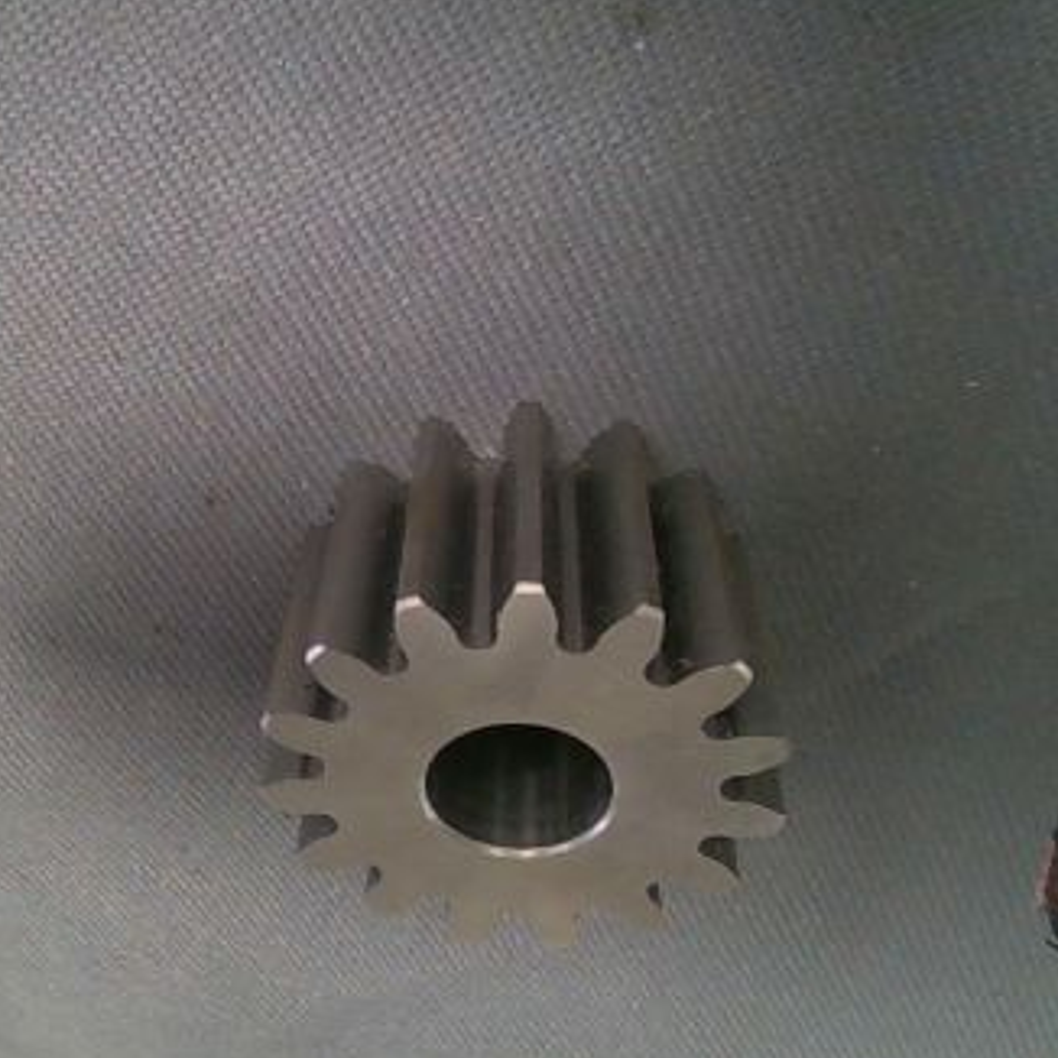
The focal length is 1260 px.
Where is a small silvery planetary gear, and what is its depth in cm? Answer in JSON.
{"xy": [517, 644], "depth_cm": 9.0}
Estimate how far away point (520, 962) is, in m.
0.152
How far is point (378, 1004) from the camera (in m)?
0.161
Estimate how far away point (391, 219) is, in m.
0.098
